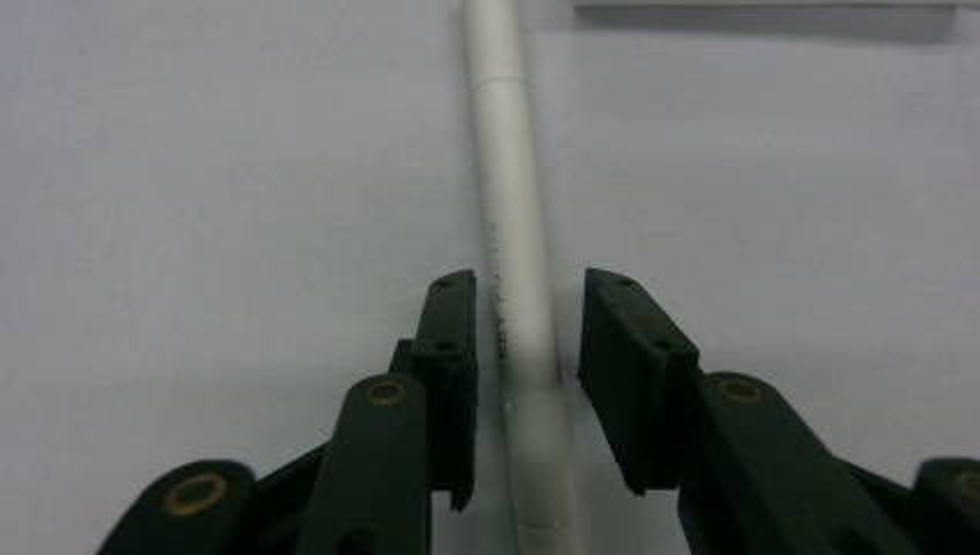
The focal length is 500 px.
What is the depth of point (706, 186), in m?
0.113
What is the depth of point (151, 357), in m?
0.116
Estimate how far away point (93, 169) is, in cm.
12.1
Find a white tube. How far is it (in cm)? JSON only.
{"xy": [535, 419], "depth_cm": 8.9}
